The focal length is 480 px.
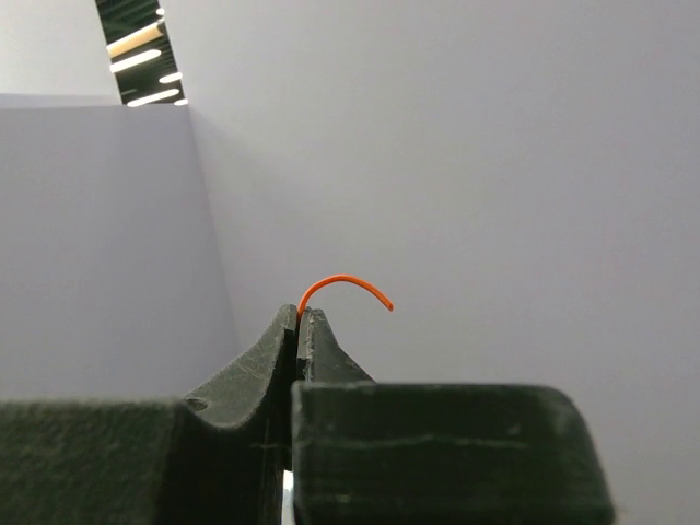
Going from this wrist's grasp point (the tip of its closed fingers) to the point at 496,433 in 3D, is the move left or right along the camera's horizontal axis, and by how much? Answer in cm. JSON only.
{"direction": "right", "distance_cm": 2.5}

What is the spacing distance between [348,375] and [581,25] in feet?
2.073

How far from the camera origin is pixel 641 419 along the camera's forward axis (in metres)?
0.635

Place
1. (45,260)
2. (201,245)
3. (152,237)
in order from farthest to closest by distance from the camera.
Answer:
(201,245), (152,237), (45,260)

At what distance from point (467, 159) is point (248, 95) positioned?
0.445 metres

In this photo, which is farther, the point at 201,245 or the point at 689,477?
the point at 201,245

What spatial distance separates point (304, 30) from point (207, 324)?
61.4 centimetres

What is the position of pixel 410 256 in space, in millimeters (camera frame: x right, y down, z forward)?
(96, -10, 772)

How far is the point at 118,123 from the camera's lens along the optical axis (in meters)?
0.853

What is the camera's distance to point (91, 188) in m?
0.811

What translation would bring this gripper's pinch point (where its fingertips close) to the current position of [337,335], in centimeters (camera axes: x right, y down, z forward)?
(-1.1, 12.0, 75.4)

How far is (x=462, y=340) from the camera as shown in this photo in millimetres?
757

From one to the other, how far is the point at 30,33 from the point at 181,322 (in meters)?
0.818

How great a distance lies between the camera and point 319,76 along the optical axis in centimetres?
78.8

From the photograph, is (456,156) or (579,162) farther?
(456,156)

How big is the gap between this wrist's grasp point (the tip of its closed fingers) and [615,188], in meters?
0.566

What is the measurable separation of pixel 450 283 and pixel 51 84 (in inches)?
41.16

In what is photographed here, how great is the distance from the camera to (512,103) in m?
0.635

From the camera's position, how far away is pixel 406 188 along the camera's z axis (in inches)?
29.51

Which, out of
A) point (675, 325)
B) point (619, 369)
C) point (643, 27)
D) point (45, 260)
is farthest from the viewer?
point (45, 260)

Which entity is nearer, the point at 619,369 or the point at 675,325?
the point at 675,325

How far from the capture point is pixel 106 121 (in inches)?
32.87

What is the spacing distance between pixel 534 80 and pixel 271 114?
45.8cm

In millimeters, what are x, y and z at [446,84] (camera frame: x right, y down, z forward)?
(136, -251, 677)

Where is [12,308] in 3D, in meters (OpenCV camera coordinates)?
(-0.530, 0.073, 0.708)

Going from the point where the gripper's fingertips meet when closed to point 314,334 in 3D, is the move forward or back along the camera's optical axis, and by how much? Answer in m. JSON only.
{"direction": "back", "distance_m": 0.035}

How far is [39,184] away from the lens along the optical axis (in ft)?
2.443
